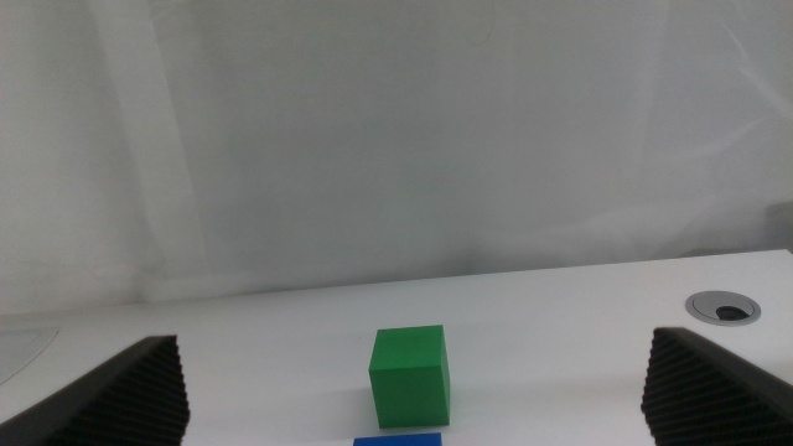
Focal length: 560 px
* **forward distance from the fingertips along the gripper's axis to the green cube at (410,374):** 22 cm
